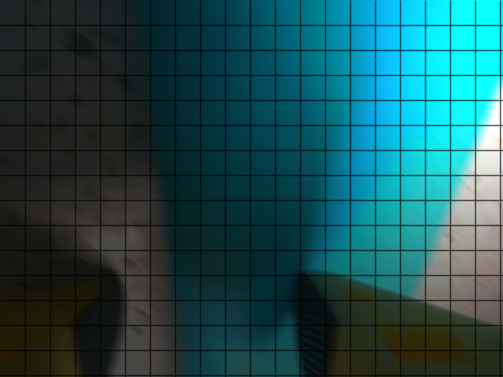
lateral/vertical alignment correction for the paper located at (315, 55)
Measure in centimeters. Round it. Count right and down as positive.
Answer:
+2, -5
